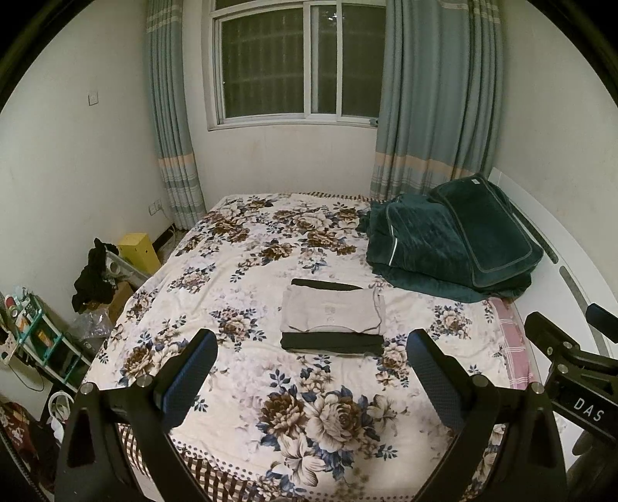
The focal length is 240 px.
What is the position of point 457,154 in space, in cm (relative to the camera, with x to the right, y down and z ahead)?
(103.5, -76.5, 130.6)

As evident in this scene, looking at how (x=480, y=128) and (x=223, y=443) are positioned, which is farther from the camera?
(x=480, y=128)

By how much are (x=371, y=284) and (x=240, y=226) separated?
31.78 inches

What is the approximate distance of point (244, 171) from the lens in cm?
181.3

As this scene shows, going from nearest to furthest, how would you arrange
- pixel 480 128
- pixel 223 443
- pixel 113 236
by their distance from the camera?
pixel 223 443
pixel 480 128
pixel 113 236

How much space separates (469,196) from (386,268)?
24.63 inches

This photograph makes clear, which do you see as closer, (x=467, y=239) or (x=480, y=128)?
(x=467, y=239)

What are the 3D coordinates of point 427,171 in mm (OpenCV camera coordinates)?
(853, -664, 1483)

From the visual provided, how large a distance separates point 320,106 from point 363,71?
0.442m

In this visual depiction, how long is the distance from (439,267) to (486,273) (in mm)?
223

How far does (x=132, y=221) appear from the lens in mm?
1629

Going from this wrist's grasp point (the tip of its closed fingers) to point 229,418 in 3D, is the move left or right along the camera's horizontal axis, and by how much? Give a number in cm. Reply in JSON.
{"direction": "left", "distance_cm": 23.9}

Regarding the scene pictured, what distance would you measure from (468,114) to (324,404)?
1805 mm

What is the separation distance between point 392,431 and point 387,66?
1.802m

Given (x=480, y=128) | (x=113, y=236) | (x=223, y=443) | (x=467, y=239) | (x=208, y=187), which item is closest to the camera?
(x=223, y=443)

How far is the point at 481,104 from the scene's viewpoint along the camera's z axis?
100.4 centimetres

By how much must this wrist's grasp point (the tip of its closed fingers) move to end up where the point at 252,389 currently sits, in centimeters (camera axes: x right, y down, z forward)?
(-17.8, 35.7, 51.1)

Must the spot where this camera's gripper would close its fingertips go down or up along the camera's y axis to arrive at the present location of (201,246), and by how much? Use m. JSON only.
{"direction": "up", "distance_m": 0.123}

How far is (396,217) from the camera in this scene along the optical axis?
3.384 feet

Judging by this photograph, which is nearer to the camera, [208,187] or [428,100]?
[428,100]

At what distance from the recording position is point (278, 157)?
169.2cm

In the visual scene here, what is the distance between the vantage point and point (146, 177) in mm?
1674

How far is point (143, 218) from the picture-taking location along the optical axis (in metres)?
1.753

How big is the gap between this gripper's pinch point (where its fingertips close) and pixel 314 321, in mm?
574

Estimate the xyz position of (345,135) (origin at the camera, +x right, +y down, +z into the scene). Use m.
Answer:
(0.249, -0.910, 1.505)

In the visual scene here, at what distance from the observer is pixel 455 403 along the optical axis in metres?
0.068

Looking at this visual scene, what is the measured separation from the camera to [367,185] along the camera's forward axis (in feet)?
5.545
